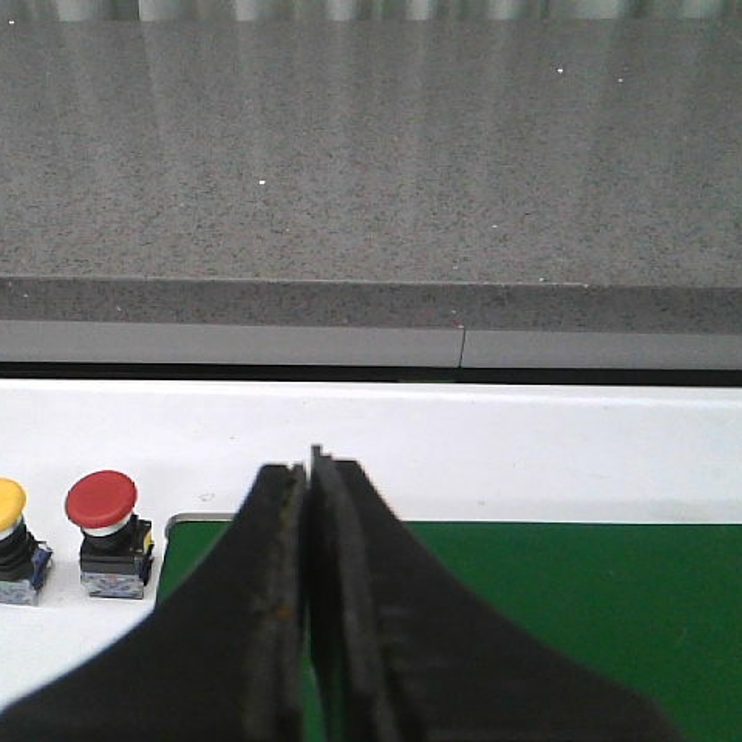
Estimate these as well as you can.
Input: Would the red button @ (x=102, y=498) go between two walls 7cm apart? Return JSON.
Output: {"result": true}
